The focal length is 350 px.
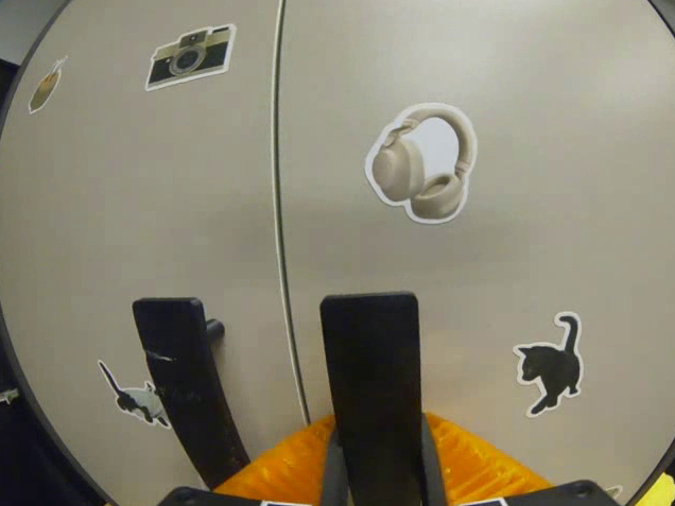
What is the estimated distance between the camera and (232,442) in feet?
0.366

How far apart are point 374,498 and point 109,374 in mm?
162

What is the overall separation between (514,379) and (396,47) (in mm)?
177

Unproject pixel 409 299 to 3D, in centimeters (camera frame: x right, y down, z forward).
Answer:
(2.1, 1.5, 9.5)

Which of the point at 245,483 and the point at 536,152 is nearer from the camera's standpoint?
the point at 245,483

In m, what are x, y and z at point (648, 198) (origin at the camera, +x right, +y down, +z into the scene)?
(0.149, -0.032, 0.111)

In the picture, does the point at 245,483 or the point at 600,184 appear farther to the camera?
the point at 600,184

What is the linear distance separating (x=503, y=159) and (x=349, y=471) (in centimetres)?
15.3

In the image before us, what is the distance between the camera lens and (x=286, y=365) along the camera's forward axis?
140mm

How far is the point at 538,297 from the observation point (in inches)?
4.87

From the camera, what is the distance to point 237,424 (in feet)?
0.482

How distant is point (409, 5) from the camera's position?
118 millimetres

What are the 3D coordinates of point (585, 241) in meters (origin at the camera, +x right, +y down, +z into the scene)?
(0.106, -0.007, 0.118)

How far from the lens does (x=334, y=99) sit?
12.7 centimetres

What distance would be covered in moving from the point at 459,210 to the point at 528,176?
0.114 ft

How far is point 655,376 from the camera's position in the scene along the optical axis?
11.7 cm

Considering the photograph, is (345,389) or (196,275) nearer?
(345,389)

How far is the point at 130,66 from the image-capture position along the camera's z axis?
0.138 meters

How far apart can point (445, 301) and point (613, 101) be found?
0.142m

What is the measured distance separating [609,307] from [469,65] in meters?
0.141

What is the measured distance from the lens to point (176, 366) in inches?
4.22
